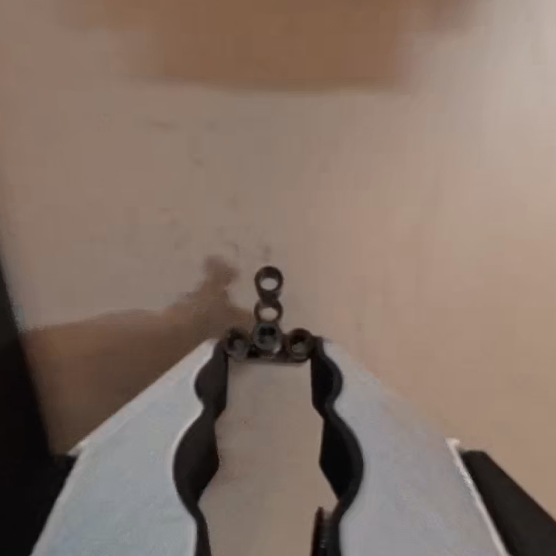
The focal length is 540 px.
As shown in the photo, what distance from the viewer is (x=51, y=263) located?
0.168 m

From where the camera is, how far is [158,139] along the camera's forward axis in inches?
6.31

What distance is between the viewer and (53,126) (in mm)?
159

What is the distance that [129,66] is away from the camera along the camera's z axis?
6.14 inches

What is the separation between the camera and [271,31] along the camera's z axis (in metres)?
0.155

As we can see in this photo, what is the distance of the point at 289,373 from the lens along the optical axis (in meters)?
0.180

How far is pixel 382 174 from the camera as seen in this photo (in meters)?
0.164

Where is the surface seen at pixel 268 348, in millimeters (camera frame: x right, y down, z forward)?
(-3, 21, 148)

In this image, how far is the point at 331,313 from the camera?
0.175 metres

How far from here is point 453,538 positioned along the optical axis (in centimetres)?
7.1
